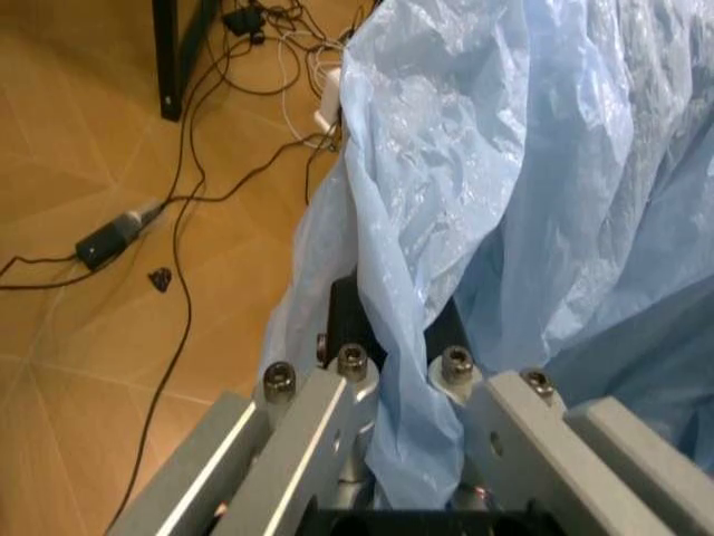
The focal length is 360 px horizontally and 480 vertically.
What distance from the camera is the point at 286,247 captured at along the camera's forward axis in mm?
1080

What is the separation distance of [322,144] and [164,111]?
52.1 centimetres

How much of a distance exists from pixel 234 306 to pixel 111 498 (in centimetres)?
39.5

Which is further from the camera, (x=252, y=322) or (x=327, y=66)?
(x=327, y=66)

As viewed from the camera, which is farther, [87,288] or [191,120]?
[191,120]

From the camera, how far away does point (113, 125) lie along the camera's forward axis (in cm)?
107.7

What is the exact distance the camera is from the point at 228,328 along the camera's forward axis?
0.915 meters

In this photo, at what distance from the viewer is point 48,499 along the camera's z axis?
2.182 ft

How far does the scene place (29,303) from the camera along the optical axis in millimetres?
796

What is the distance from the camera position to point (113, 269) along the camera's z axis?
0.887 m

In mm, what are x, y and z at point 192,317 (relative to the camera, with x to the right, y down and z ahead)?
(-405, 91, 898)

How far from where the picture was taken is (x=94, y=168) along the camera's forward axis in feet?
3.259

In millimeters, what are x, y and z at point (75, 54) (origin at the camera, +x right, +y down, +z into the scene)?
(-899, -515, 1153)

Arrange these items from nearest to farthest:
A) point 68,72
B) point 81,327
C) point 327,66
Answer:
1. point 81,327
2. point 68,72
3. point 327,66

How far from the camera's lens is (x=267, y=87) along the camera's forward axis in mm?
1371

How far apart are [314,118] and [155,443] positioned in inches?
38.42

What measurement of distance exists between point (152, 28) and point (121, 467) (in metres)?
1.162
